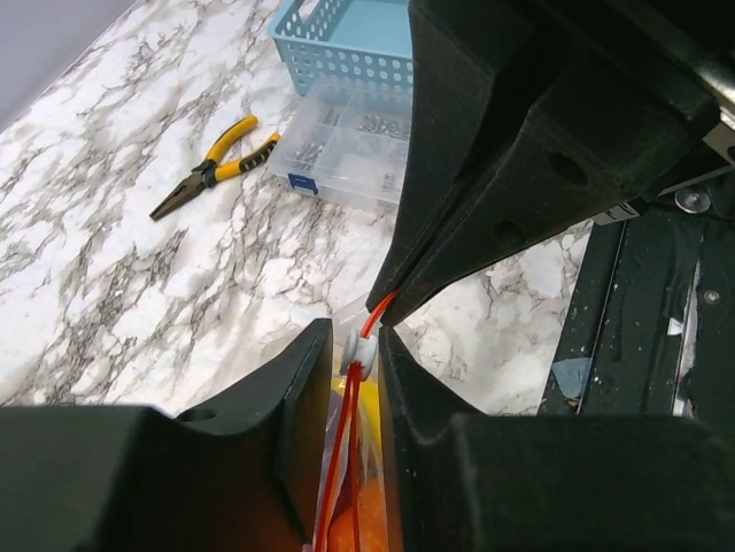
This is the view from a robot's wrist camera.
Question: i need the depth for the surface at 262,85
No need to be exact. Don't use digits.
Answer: five hundred fifty-nine millimetres

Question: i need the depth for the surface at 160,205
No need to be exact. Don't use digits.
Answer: four hundred seventy-six millimetres

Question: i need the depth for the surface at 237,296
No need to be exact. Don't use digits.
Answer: four hundred twenty-five millimetres

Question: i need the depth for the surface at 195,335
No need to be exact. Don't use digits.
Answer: four hundred eleven millimetres

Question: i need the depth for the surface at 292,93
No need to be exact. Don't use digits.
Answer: five hundred forty-five millimetres

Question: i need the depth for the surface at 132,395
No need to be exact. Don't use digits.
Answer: three hundred ninety millimetres

